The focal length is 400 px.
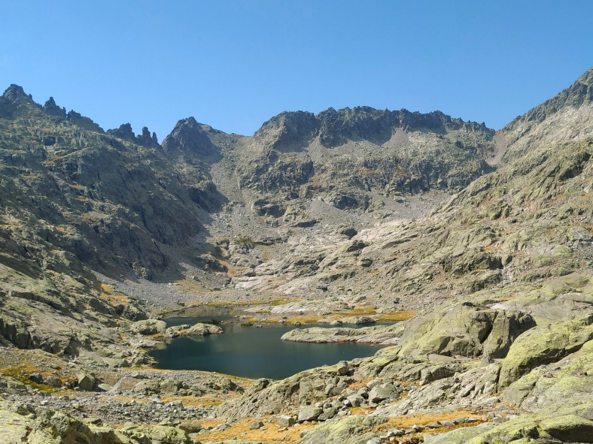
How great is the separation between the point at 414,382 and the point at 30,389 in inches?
1624

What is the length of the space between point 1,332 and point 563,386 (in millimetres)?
78461

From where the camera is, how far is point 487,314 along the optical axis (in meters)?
52.9

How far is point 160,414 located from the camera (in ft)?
144

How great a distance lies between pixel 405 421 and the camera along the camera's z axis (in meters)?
24.6

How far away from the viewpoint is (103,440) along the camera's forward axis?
1870cm

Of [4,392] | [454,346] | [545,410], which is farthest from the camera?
[454,346]

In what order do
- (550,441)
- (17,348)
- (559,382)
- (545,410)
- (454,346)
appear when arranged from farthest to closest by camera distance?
(17,348) > (454,346) > (559,382) > (545,410) > (550,441)

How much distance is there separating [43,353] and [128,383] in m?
15.9

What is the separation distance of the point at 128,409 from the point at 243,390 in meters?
26.4

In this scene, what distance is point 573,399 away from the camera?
20.4 meters

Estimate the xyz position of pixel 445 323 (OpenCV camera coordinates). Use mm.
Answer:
(21142, 14597, 55939)

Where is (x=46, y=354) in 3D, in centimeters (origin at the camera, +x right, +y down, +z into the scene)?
(-3980, 2138, 6282)

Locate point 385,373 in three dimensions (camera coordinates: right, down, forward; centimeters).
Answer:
(895, 1534, 3917)

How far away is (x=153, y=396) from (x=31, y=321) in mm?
38965

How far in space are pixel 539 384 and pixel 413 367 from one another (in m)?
14.8

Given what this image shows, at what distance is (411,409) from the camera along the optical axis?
29408 mm

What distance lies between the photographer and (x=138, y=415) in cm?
4163

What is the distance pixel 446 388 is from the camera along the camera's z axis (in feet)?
101

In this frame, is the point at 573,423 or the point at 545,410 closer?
the point at 573,423

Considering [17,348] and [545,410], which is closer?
[545,410]

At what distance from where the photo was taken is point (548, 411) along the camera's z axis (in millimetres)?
18544

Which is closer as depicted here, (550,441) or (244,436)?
(550,441)
